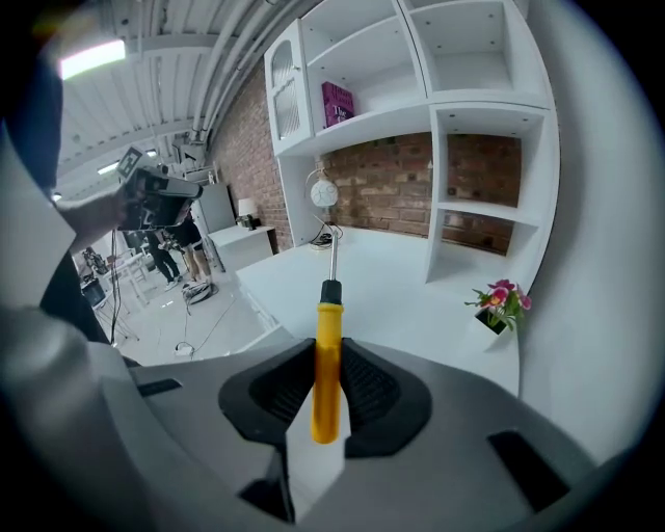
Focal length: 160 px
From the screwdriver at (326,367) to the white desk at (384,295) it is 37.6 cm.
The range from the camera to the spot at pixel (448,301) is 37.9 cm.
In this image, the spot at pixel (212,204) is behind the screwdriver at (326,367) by roughly 197.1 cm.
The picture puts the spot at pixel (355,208) at a depth of 88.3 cm.
Measured in 3D, the distance from the spot at pixel (413,259) to the spot at pixel (341,208) is 55.1 cm.
Of the white desk at (384,295) and the spot at pixel (341,208), the one in front from the camera's view is the white desk at (384,295).
